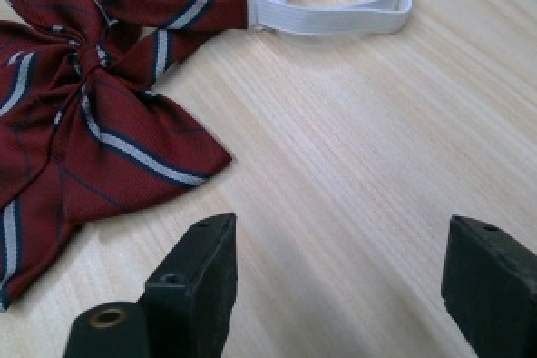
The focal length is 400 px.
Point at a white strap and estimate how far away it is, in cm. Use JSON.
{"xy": [378, 17], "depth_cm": 16.2}
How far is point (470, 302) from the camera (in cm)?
8.6
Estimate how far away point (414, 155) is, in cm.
14.6
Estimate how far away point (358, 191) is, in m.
0.141
